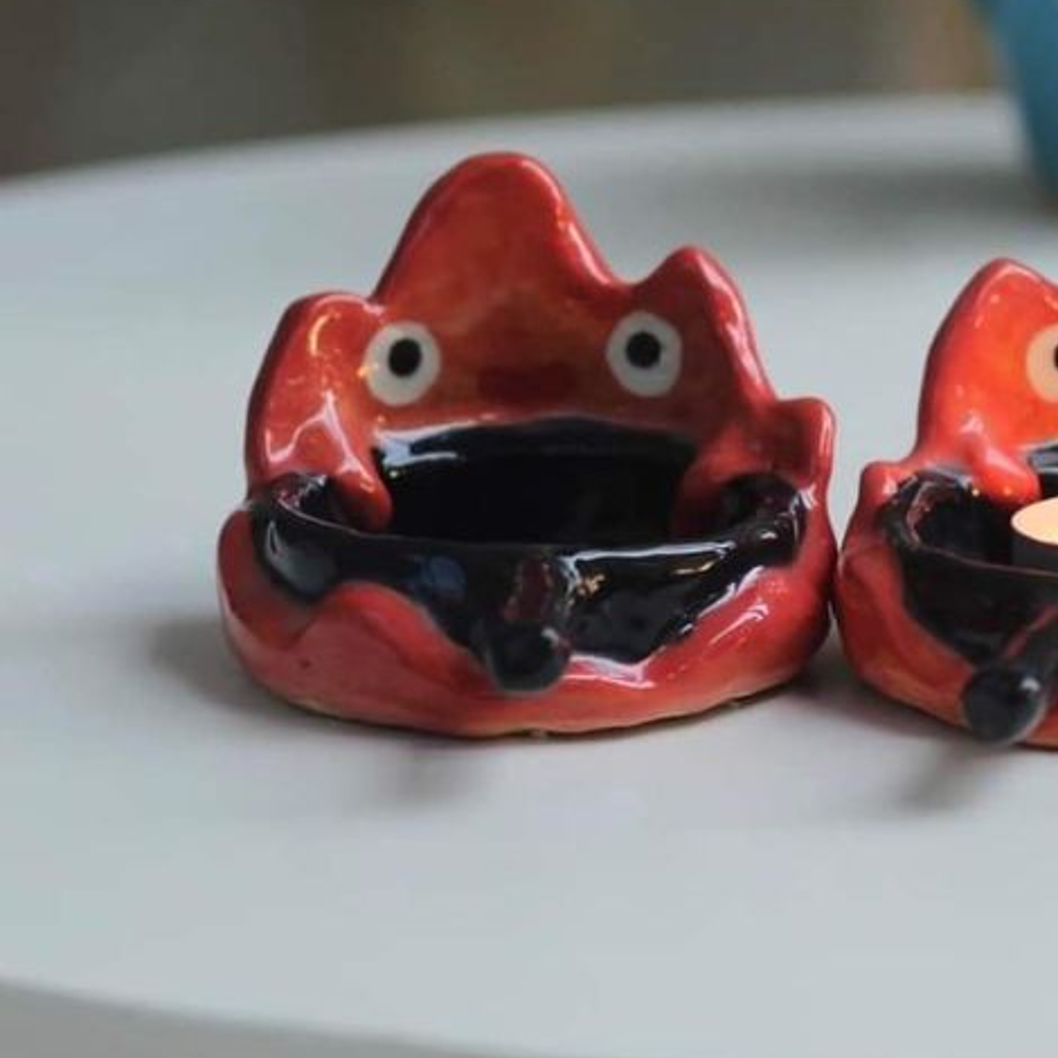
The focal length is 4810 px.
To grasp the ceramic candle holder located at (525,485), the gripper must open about 85 mm.
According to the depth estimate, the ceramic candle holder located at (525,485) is 733 mm from the camera.
